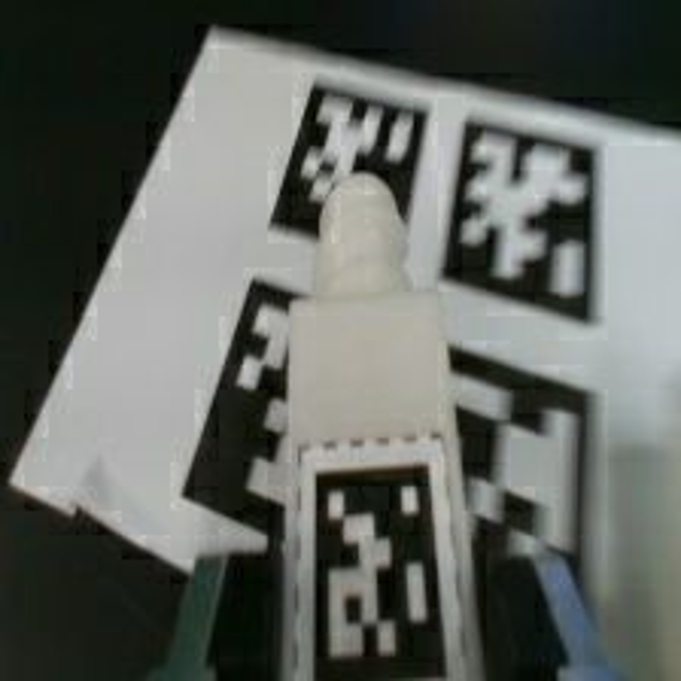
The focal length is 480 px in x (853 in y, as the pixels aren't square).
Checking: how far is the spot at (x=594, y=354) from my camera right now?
about 14.3 cm
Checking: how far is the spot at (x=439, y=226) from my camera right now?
about 16.4 cm
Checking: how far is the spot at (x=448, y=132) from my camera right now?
about 18.1 cm
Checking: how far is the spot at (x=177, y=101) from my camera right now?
about 19.9 cm
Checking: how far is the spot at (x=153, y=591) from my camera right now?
about 12.7 cm
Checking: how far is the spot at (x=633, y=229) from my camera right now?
about 15.9 cm
